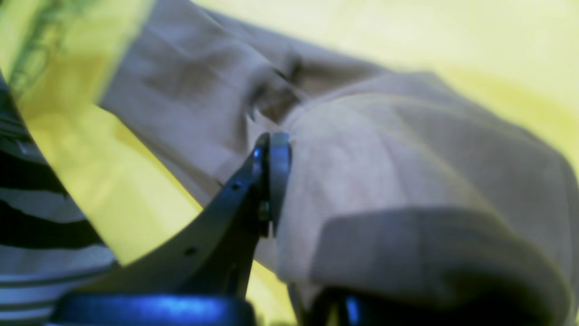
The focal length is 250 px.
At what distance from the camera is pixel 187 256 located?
0.055 m

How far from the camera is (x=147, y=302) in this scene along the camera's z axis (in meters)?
0.037

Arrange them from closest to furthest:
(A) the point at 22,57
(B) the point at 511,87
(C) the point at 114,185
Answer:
(B) the point at 511,87
(C) the point at 114,185
(A) the point at 22,57

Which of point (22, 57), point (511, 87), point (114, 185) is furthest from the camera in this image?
point (22, 57)

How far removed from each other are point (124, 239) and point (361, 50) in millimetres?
298

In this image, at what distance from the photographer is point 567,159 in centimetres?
15.8

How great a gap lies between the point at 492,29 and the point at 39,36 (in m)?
0.587

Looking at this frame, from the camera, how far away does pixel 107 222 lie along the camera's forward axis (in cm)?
26.6

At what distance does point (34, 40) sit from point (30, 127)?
0.497 feet

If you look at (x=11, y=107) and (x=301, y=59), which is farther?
(x=11, y=107)

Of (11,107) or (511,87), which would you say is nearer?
(511,87)

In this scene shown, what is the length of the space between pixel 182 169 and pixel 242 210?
0.174 m

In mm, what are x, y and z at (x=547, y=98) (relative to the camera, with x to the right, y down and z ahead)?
(189, -48, 179)

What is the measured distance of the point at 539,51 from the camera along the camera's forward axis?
0.185 metres

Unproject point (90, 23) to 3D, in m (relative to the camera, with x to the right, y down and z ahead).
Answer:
(-0.279, -0.195, 0.343)

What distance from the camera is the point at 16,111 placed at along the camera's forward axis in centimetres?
35.7

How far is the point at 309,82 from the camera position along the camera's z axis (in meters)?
0.210

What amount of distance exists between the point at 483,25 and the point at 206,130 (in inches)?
9.69

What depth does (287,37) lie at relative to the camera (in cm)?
22.8

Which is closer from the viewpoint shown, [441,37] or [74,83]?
[441,37]

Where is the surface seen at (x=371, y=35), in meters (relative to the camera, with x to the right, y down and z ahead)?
(0.073, -0.115, 0.224)

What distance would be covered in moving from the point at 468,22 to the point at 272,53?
164 millimetres

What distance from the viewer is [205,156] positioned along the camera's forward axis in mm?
217
